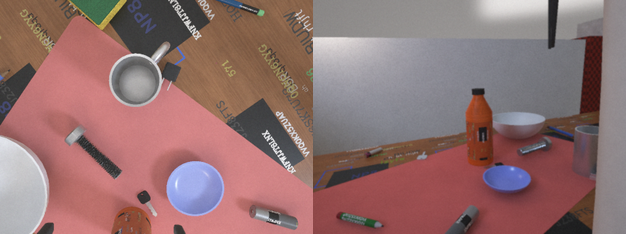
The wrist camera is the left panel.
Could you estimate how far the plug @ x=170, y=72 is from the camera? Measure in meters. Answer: 0.353
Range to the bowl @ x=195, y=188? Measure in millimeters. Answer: 391
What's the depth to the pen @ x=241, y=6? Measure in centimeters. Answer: 36.1
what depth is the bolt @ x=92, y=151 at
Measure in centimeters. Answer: 35.1
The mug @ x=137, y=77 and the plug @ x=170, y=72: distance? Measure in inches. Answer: 2.1
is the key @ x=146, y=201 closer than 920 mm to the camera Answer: yes
